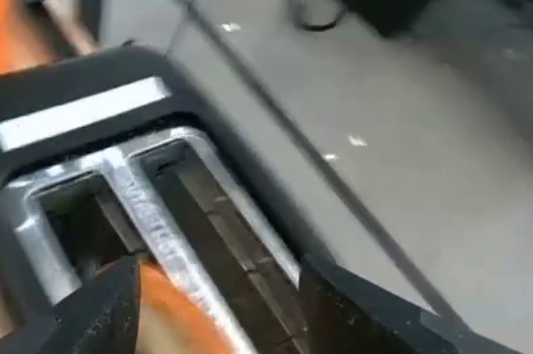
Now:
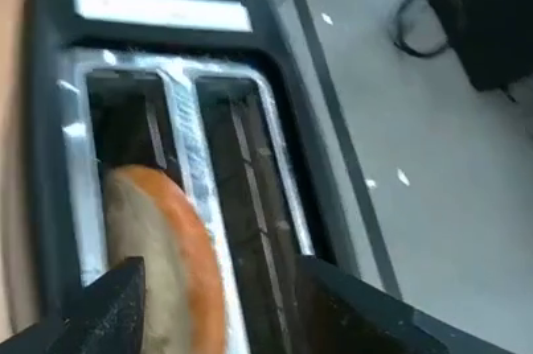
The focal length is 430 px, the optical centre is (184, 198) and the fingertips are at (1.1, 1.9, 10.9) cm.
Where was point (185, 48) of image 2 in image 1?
[111, 136]
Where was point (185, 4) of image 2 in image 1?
[97, 100]
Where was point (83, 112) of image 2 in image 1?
[44, 230]
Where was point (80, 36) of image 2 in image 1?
[13, 168]
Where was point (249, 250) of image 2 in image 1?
[243, 288]
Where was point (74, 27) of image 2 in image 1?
[6, 162]
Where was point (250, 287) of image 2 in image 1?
[254, 320]
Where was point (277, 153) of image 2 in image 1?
[232, 197]
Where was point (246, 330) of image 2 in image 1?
out of view
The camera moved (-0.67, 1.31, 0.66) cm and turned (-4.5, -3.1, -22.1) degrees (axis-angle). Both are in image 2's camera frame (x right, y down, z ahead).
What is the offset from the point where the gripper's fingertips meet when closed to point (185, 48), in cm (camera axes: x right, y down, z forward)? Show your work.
In image 1: (111, 136)
Lens distortion: small
Without the rotation = (111, 136) rotated by (4.5, 3.1, 22.1) degrees = (169, 83)
Disparity in y = 83 - 48 = 35 px
Pixels from centre = 83 - 198 = -115 px
Depth = (focal length × move down - pixels from centre × move ahead) / disparity = (430 × 1.31 - (-115) × 0.66) / 35 = (563.3 - (-75.9)) / 35 = 639.2 / 35 = 18.3 cm
Right of the camera = (x - centre x) × depth / focal length = (185 - 184) × 18.3 / 430 = 0.0 cm
Down from the camera = (y - centre y) × depth / focal length = (48 - 198) × 18.3 / 430 = -6.4 cm
From the fingertips = (right, down, depth) - fingertips = (0.0, -6.4, 18.3) - (1.1, 1.9, 10.9) = (-1.1, -8.3, 7.4) cm
Is that point where the fingertips would close? no
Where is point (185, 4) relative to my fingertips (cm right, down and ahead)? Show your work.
In image 1: (97, 100)
Lens distortion: small
Without the rotation = (97, 100) rotated by (4.5, 3.1, 22.1) degrees = (169, 44)
Disparity in y = 44 - 4 = 40 px
Pixels from centre = 44 - 198 = -154 px
Depth = (focal length × move down - pixels from centre × move ahead) / disparity = (430 × 1.31 - (-154) × 0.66) / 40 = (563.3 - (-101.64)) / 40 = 664.94 / 40 = 16.6 cm
Right of the camera = (x - centre x) × depth / focal length = (185 - 184) × 16.6 / 430 = 0.0 cm
Down from the camera = (y - centre y) × depth / focal length = (4 - 198) × 16.6 / 430 = -7.5 cm
From the fingertips = (right, down, depth) - fingertips = (0.0, -7.5, 16.6) - (1.1, 1.9, 10.9) = (-1.1, -9.4, 5.7) cm
Is that point where the fingertips would close? no
